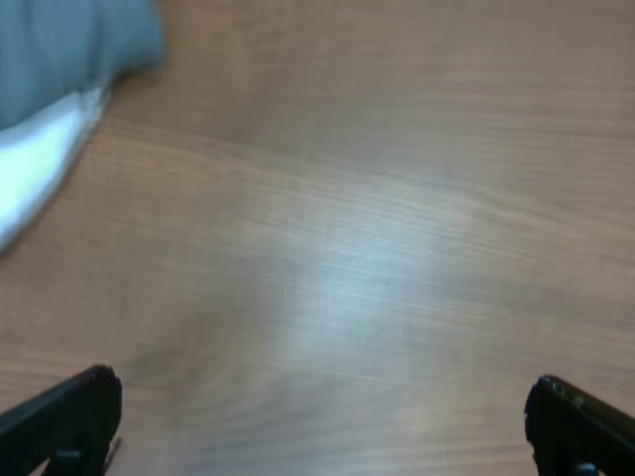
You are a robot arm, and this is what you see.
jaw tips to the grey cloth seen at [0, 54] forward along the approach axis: 19.8cm.
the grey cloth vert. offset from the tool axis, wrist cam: 6.0cm up.
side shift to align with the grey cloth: 18.9cm to the left.
